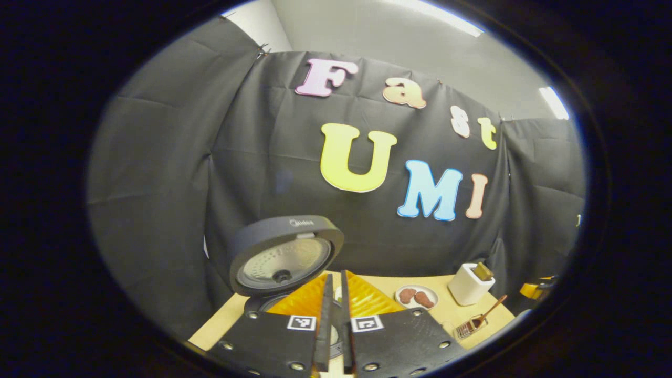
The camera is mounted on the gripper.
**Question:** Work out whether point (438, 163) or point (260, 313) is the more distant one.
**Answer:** point (438, 163)

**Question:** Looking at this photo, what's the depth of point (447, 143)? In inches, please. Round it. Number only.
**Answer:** 28

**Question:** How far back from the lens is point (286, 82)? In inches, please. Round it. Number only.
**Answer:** 26

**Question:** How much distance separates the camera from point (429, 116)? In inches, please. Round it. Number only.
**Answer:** 27

